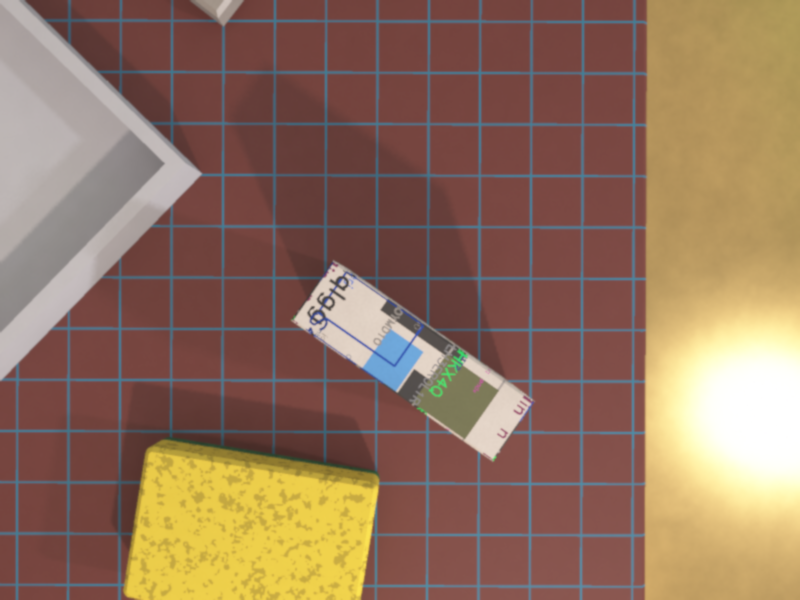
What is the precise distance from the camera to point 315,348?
1.145ft

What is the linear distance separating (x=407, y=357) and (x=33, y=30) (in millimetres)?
218

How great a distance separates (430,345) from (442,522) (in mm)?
116

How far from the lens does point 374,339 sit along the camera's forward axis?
0.901ft

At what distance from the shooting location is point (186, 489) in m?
0.324

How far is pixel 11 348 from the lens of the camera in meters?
0.328

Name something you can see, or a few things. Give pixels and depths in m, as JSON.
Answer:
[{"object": "sponge", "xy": [248, 526], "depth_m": 0.324}]

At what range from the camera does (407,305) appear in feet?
1.144

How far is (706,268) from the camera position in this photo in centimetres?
99.8

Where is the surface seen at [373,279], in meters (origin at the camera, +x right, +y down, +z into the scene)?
(-0.012, -0.010, 0.349)

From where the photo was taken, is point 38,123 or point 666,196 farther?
point 666,196

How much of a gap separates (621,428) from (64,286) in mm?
260

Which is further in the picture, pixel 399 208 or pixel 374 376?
pixel 399 208

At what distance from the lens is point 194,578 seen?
12.74 inches

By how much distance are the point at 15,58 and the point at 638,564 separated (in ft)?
1.233

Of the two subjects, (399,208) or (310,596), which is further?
(399,208)

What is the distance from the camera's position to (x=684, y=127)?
998mm

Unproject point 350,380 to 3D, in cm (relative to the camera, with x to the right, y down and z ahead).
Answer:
(-2.3, 3.8, 34.9)
